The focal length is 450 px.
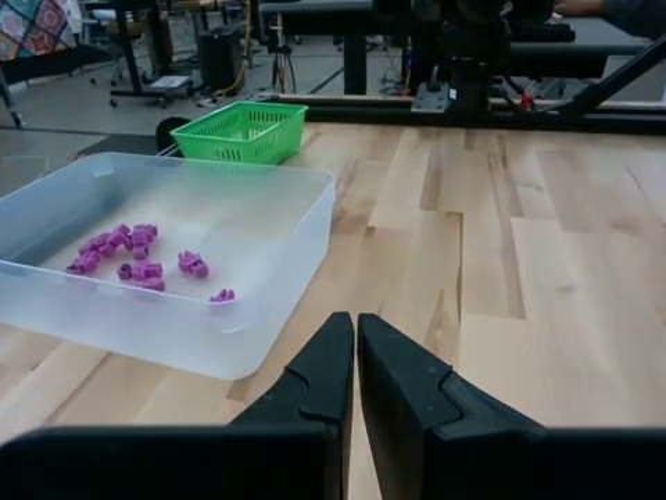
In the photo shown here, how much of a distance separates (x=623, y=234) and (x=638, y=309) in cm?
11.1

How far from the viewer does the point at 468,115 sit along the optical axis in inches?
26.32

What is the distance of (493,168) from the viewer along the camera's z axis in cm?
54.1

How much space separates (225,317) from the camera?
0.236 meters

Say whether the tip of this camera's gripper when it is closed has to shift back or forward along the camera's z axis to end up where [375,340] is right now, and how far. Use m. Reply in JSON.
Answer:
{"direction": "back", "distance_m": 0.021}

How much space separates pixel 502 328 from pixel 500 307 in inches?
0.88

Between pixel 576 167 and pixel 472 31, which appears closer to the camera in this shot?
pixel 576 167

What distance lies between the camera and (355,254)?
38.7 cm

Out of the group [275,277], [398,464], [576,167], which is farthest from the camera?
[576,167]

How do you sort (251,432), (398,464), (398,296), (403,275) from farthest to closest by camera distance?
(403,275) > (398,296) > (398,464) > (251,432)

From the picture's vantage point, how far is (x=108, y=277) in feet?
1.182

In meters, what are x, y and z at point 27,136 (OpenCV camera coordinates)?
(-2.476, -0.915, 3.514)

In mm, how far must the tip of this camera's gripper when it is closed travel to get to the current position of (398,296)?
231

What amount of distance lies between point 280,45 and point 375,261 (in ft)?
2.974

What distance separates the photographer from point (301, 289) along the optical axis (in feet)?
1.098

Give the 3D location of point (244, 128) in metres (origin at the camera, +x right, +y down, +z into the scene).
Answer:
(-0.126, -0.172, 0.636)

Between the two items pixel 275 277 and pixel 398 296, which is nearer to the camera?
pixel 275 277

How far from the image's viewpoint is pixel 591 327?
0.304m

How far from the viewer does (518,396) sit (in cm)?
25.7

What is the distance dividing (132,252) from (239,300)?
0.207m

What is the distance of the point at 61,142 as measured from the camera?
11.009 feet

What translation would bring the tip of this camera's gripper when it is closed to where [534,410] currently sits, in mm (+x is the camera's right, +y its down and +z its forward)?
(105, 68, 138)

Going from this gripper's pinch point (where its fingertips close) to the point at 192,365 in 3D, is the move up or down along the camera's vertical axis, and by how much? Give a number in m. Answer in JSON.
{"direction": "down", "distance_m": 0.052}

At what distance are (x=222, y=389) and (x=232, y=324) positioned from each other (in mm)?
51

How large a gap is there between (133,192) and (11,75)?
18.858 ft

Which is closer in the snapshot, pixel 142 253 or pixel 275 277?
pixel 275 277

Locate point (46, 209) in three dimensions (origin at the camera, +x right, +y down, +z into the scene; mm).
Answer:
(-254, -36, 386)
